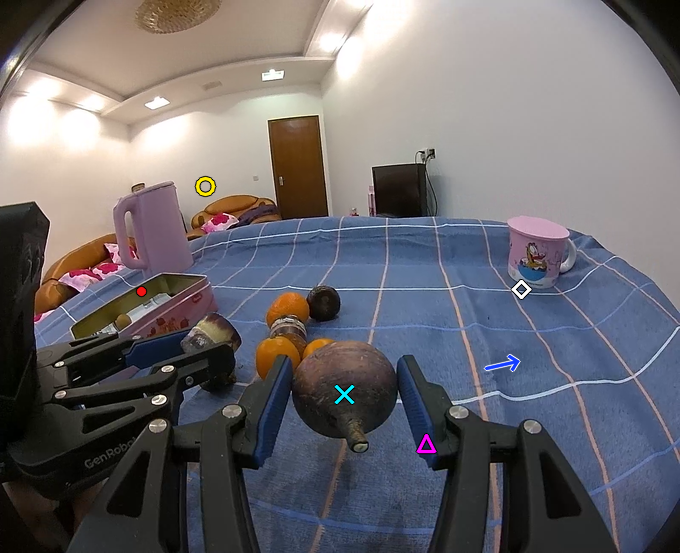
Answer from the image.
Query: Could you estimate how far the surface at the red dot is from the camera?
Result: 13.2 inches.
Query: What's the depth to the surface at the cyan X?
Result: 3.9 inches.
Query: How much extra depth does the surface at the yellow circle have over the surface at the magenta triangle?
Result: 143.0 inches.
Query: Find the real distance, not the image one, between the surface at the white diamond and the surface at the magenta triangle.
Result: 12.7 inches.
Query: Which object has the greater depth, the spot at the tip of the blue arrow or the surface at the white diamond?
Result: The surface at the white diamond.
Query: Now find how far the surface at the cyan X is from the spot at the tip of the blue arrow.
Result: 6.8 inches.
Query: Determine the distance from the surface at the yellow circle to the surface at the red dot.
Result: 169.4 inches.
